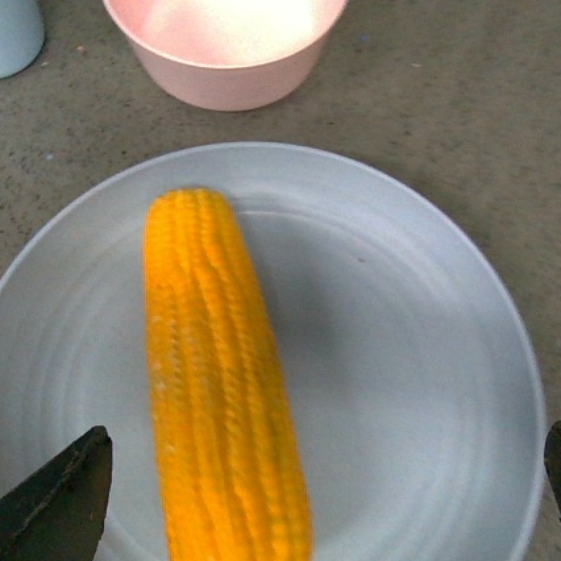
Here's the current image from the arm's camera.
In the gripper's forward direction, the gap from the tips to the corn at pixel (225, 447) measures 2.1 in.
The in-plane displacement between the gripper axis and the corn amounts to 1.1 in left and 2.1 in down.
